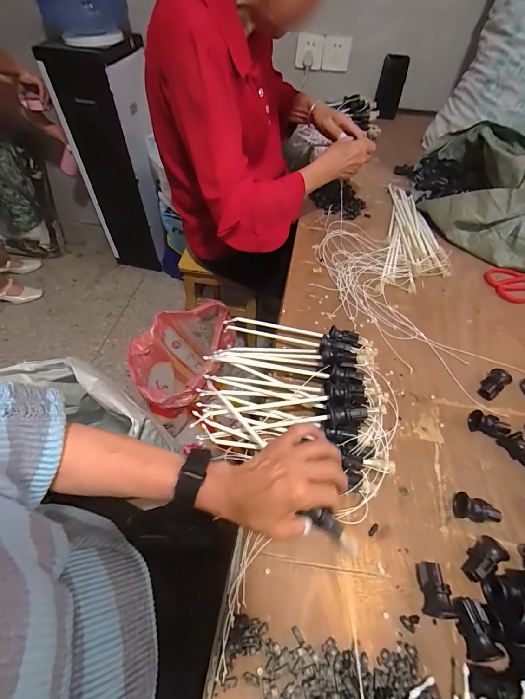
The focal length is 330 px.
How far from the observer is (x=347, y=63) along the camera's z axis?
1.072m

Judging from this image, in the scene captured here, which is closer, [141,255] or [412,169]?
[412,169]

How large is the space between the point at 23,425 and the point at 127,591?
0.197 m

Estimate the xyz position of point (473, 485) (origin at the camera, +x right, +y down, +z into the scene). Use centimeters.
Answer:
(27.1, 17.5, 42.2)

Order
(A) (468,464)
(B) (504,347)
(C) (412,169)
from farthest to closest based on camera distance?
(C) (412,169)
(B) (504,347)
(A) (468,464)

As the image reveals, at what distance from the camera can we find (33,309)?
4.628ft

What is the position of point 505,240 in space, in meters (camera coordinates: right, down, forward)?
(0.482, -0.216, 0.651)

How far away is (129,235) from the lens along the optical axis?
4.741 ft

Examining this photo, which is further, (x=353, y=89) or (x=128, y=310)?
(x=128, y=310)

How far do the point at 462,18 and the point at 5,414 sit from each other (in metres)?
1.603

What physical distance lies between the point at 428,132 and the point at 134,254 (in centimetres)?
123.8

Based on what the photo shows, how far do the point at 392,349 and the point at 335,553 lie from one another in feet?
1.038

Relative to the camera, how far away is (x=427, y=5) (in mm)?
1042

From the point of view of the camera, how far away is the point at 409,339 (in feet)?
1.823

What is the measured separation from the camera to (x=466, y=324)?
1.900ft

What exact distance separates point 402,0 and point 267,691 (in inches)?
64.52

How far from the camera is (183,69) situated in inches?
20.34

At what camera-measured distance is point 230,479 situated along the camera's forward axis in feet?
1.069

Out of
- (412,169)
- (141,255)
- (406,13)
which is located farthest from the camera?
(141,255)

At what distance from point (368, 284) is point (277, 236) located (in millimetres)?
211

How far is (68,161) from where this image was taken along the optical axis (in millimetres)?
1261

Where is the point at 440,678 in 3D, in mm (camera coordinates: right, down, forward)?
(168, 312, 311)

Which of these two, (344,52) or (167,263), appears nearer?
(344,52)
